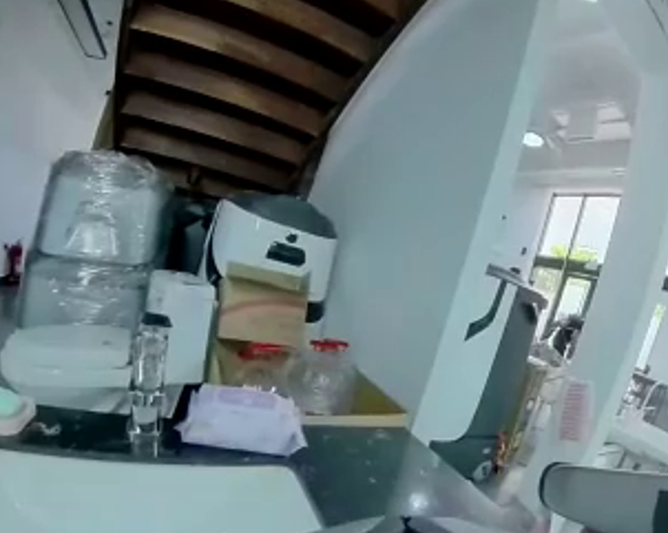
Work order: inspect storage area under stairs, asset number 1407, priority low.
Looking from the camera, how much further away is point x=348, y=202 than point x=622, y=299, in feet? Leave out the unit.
2.4
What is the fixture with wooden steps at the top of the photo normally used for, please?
It is normally used for walking up or down between floors.
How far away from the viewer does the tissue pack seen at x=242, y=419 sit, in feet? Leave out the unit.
1.5
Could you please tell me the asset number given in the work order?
The asset number is 1407.
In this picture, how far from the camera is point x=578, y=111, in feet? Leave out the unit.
13.4
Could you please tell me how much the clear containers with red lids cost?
I can't tell from the photo.
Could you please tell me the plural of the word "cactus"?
Cacti or cactuses.
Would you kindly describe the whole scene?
This is an indoor space with a dark countertop in front, holding a pale soft pack and several clear containers. Behind it are plastic-wrapped items, a white and dark grey rounded object and some cardboard, with a wooden staircase above. On the right, an opening leads to a bright room with tall windows.
